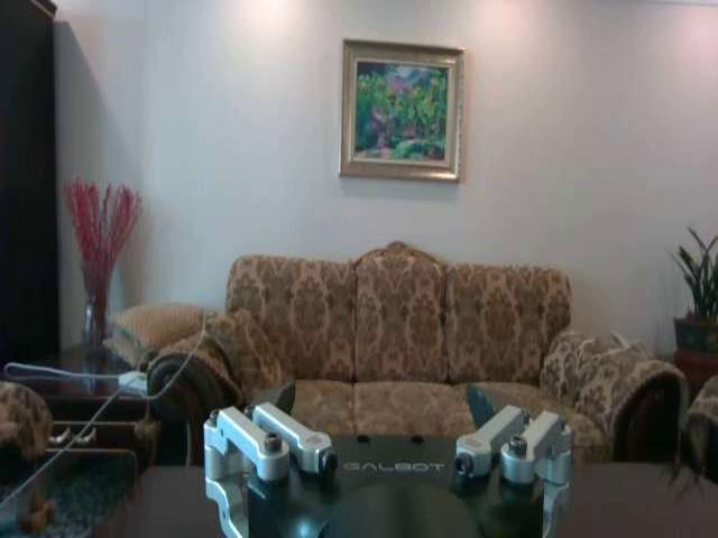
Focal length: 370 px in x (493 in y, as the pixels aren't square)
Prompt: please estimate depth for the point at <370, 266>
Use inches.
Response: 84.5 inches

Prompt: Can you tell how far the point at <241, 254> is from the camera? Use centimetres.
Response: 233.6 centimetres

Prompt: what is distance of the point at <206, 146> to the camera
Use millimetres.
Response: 2322 millimetres

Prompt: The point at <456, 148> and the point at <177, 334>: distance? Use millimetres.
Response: 1843 millimetres

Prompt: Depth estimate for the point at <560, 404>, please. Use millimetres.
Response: 1731 millimetres

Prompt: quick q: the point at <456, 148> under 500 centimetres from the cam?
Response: yes

